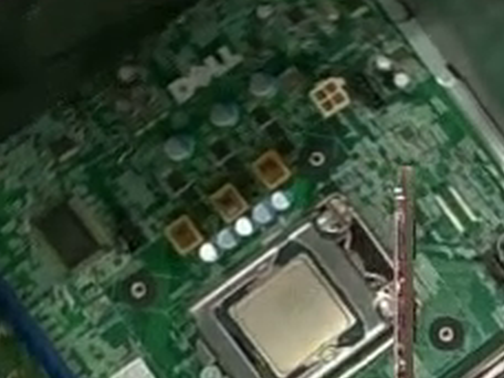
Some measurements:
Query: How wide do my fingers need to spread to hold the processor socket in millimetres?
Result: 66 mm
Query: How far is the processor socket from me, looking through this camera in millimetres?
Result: 295 mm
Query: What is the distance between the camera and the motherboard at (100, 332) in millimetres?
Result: 297 mm
